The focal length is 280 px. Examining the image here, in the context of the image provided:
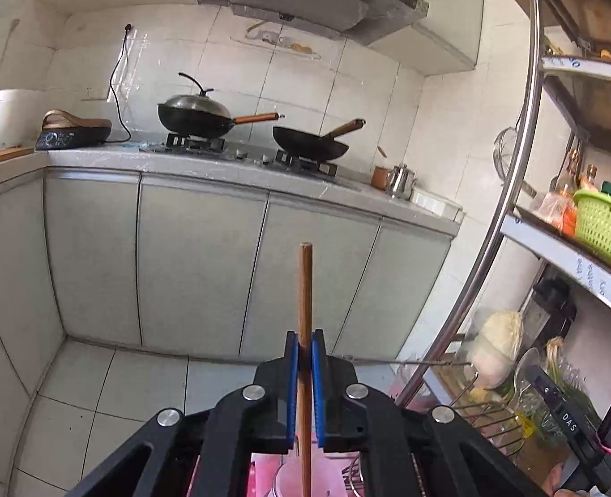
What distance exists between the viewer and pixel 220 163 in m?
0.720

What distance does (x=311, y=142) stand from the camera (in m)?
0.940

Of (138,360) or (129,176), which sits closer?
(129,176)

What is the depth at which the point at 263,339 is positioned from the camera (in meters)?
1.016

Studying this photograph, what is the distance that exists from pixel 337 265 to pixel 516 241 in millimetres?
614

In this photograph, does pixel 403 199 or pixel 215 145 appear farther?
pixel 403 199

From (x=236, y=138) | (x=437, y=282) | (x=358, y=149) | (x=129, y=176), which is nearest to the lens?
(x=129, y=176)

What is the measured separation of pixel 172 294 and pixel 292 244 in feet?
1.434

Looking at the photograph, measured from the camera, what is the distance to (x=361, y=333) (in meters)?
1.121

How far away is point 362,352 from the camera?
117.7cm

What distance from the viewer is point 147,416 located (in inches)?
26.73

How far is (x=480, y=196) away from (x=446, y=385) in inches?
30.24

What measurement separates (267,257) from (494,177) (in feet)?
2.970

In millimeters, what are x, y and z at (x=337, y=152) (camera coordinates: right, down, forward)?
(123, -370, 1016)

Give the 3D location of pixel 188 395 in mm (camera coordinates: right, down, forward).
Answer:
(-425, 520, 830)

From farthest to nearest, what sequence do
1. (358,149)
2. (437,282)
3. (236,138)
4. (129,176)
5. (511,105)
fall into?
1. (358,149)
2. (236,138)
3. (437,282)
4. (511,105)
5. (129,176)

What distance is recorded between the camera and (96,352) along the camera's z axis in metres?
0.827

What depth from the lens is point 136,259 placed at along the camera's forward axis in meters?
0.764

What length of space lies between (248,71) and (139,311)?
1.134 meters

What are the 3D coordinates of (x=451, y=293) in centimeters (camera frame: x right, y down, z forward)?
(60.0, 17.4, 100.7)

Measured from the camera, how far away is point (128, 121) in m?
1.018

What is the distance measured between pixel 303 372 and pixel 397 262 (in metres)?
0.964

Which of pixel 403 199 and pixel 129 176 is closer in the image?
pixel 129 176
